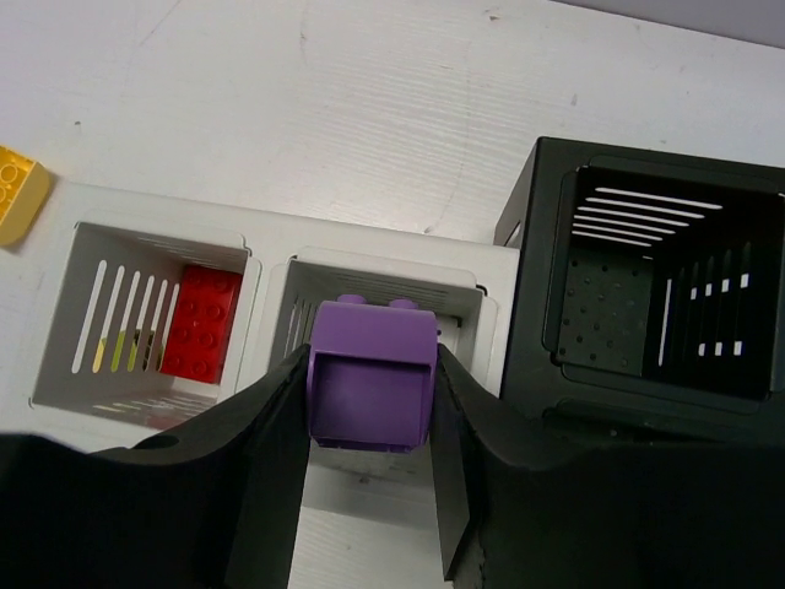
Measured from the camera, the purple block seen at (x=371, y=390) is 12.8 centimeters away.
